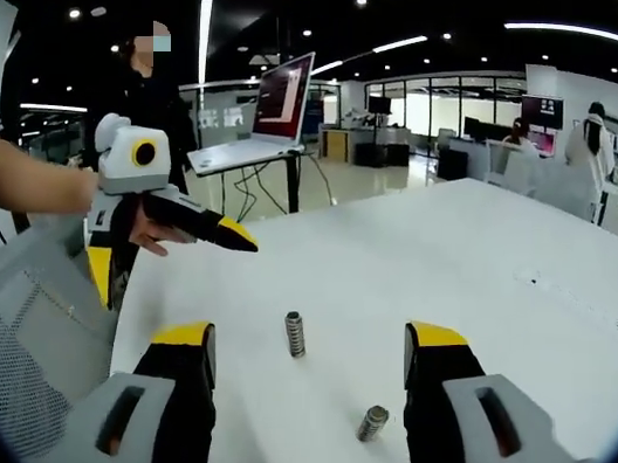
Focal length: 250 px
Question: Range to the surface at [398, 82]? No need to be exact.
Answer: Approximately 484 cm.

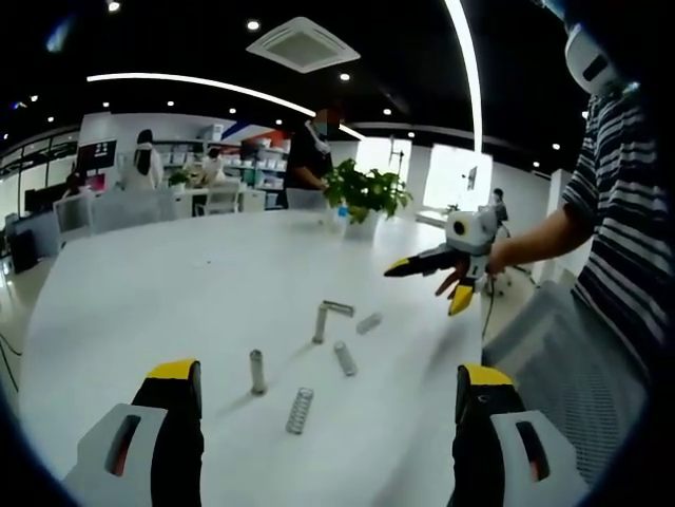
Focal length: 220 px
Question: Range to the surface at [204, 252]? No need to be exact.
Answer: Approximately 54 cm.

